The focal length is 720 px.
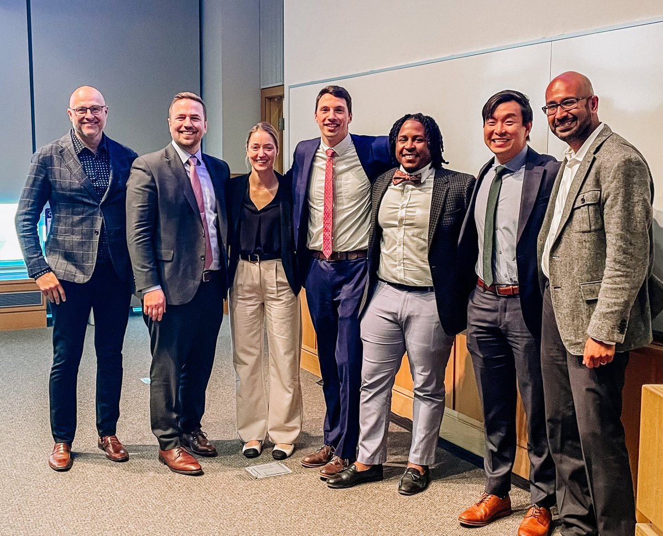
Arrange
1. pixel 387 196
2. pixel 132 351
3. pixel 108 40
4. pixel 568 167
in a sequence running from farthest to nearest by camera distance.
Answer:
pixel 108 40 → pixel 132 351 → pixel 387 196 → pixel 568 167

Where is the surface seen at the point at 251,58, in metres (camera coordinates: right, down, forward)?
(-0.83, -2.16, 7.37)

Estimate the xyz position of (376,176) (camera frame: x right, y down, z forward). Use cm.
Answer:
(21, -43, 340)

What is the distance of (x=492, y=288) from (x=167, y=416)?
168 cm

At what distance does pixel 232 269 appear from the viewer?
3543mm

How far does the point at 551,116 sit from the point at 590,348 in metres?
0.81

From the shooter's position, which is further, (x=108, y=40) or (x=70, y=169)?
(x=108, y=40)

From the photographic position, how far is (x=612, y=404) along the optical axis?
2.42m

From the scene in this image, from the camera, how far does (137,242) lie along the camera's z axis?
325 cm

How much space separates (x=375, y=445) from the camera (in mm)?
3254

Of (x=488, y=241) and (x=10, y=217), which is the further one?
(x=10, y=217)

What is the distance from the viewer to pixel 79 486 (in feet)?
10.6

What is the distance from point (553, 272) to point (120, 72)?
5.87m

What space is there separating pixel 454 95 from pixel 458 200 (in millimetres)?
1041

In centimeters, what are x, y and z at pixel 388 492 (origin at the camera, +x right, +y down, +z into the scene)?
(25, 100, 320)

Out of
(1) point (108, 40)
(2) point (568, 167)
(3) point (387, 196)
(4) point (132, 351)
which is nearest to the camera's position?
(2) point (568, 167)

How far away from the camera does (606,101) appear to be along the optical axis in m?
2.95

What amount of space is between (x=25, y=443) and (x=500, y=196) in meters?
2.76

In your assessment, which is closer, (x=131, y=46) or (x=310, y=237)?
(x=310, y=237)

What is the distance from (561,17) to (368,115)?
165 centimetres

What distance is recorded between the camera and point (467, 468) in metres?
3.52

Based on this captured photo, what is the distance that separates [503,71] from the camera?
11.4ft

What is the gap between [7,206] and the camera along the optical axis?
6.68 metres
